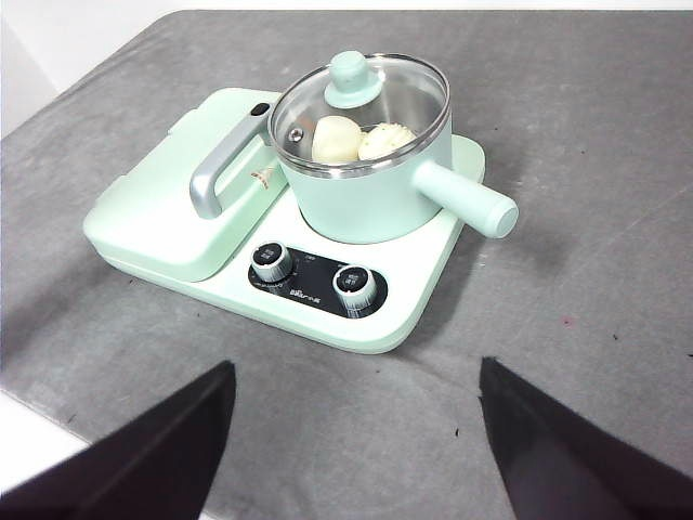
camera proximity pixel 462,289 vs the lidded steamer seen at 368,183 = The lidded steamer seen at 368,183.
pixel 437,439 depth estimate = 36.7cm.
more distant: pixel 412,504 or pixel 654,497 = Pixel 412,504.
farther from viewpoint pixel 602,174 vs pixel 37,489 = Pixel 602,174.
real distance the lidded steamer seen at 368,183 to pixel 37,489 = 32.6cm.
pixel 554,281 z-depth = 43.4cm.
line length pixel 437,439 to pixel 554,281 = 17.6cm.
